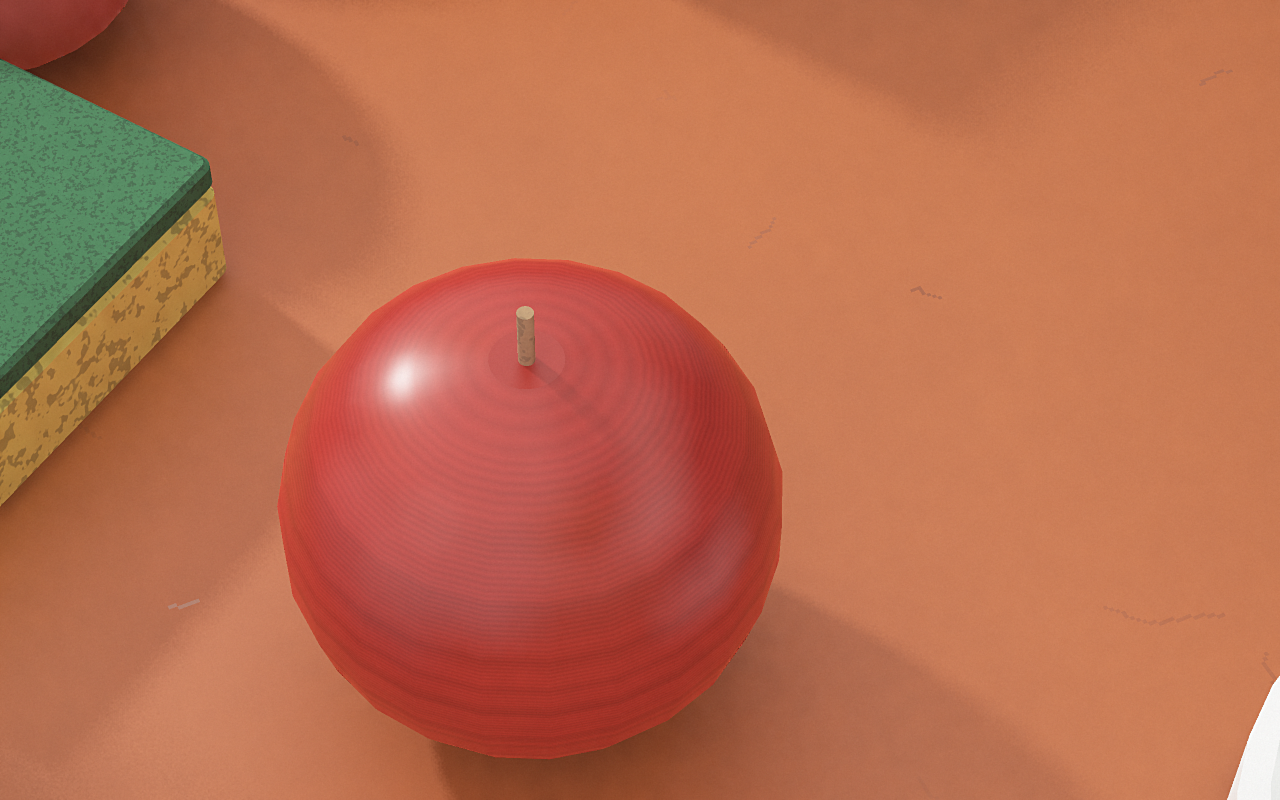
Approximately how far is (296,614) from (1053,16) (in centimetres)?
20.0

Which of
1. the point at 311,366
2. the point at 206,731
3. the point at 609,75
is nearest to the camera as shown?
the point at 206,731

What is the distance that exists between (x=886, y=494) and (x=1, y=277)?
153mm

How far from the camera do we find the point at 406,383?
1.271 ft

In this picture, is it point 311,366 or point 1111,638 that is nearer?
point 1111,638

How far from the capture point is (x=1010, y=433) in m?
0.469

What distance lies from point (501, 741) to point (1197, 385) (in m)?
0.153

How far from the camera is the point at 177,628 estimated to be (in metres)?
0.442

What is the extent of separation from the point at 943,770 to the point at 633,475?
82 millimetres

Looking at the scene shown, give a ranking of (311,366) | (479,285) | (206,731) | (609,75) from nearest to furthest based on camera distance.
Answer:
(479,285) < (206,731) < (311,366) < (609,75)

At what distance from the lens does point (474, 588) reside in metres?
0.378

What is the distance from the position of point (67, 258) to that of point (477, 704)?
119mm

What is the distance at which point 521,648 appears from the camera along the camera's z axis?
1.249ft

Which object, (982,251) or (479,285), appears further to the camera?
(982,251)

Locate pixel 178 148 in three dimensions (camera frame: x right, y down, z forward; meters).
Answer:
(-0.080, -0.044, 0.470)

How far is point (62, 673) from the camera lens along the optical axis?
437 mm

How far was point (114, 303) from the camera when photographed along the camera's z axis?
18.08 inches

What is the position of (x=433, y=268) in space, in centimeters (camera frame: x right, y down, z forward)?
(-3.8, -2.4, 49.2)

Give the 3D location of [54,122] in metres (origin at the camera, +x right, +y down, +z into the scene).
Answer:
(-0.103, -0.049, 0.473)

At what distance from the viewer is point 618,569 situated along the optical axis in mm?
379

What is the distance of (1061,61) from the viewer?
0.528 meters

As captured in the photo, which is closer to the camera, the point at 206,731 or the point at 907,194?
the point at 206,731
